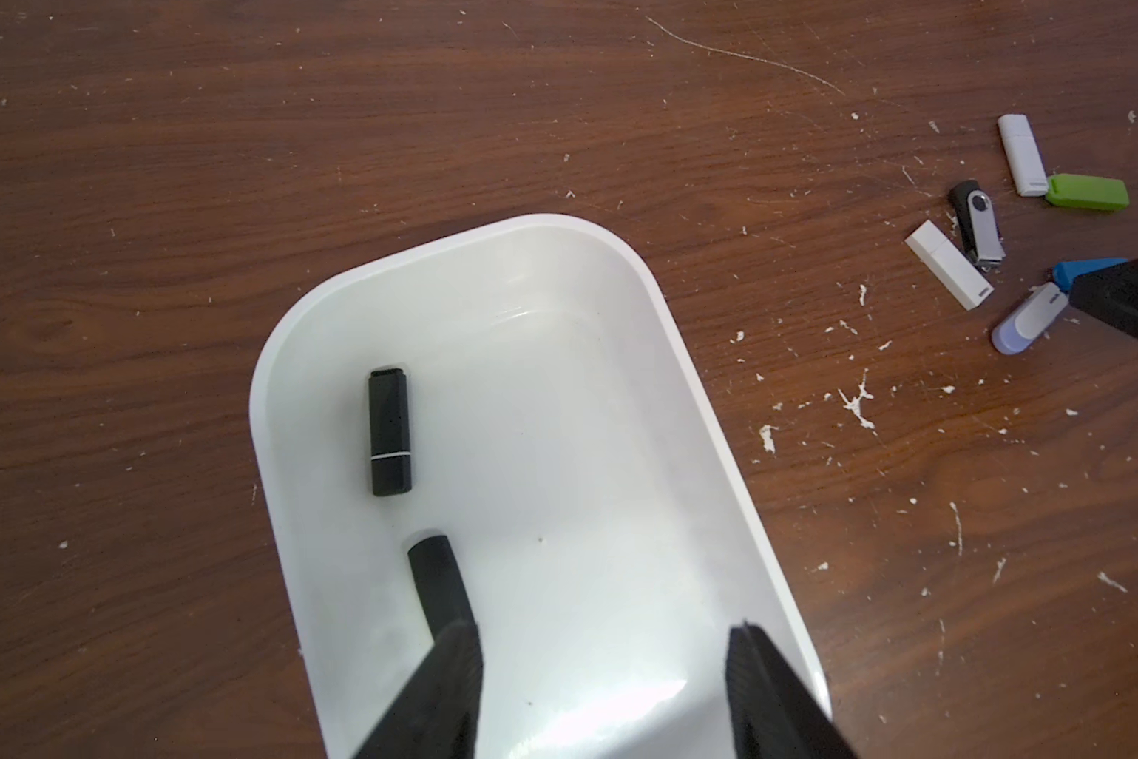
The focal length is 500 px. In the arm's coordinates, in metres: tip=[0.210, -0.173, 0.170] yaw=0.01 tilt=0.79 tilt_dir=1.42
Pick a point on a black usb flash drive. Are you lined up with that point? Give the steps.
Black usb flash drive: pixel (390, 430)
Spot straight below the gripper: (558, 556)
Gap right in the image: about -0.082 m
Gap up in the image: about 0.055 m
Image right, in the arm's axes = (cos(yaw), sin(yaw)) = (cos(0.01), sin(0.01)) = (1.000, 0.010)
Image up, in the arm's axes = (-sin(yaw), cos(yaw)) = (-0.010, 1.000)
Move = gap right * image right + gap up * image up = -0.082 * (1.000, 0.010) + 0.055 * (-0.010, 1.000) = (-0.083, 0.054) m
New position = tip + move = (0.210, -0.173) + (-0.083, 0.054) = (0.127, -0.119) m
Length of the move = sqrt((-0.083)^2 + 0.054^2) = 0.099 m
Lined up (within 0.02 m)? 0.099 >= 0.02, so no
